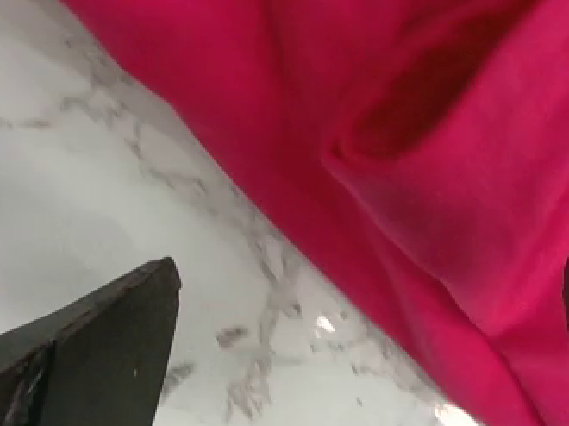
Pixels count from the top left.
Is the surface at <190, 223> or the surface at <7, 345> the nearer one?
The surface at <7, 345> is closest.

Is the surface at <400, 14> or the surface at <373, 242> the nearer one?
The surface at <400, 14> is closest.

In three-dimensional space, how far apart are the surface at <190, 223> and the surface at <7, 345>?
Straight line: 0.085 m.

How much distance separates the camera from the surface at <352, 228>?
The surface at <352, 228> sits about 0.181 m away.

